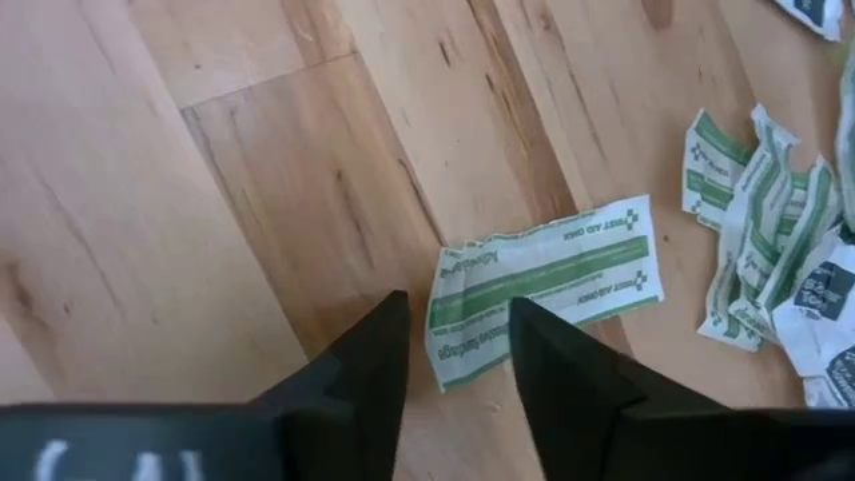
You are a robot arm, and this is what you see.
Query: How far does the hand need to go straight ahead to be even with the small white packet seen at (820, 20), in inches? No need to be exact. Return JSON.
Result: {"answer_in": 4}
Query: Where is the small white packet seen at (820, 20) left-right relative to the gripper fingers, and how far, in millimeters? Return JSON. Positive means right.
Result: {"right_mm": 141}
